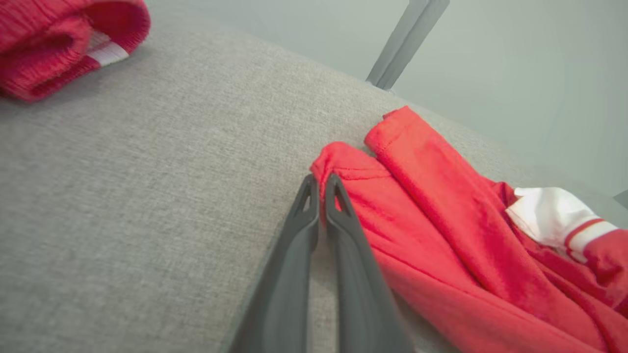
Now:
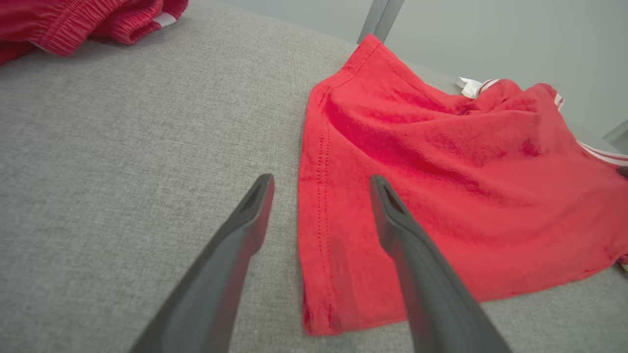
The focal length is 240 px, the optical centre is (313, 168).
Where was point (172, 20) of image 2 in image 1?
[123, 55]
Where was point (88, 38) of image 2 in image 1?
out of view
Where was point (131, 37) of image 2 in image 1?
[35, 92]
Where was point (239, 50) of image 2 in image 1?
[211, 110]
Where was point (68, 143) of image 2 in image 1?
out of view
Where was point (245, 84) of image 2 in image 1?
[204, 182]
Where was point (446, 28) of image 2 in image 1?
[473, 66]
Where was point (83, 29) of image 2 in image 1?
out of view
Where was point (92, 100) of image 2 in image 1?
out of view
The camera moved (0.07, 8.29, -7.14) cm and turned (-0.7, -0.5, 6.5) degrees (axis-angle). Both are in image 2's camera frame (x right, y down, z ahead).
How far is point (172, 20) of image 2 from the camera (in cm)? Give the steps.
Same point in image 1: (123, 55)
Lens distortion: too large to triangulate
Depth ≈ 23.4 cm
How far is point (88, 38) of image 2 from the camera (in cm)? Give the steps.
Same point in image 1: out of view, so can't triangulate
Depth ≈ 18.6 cm
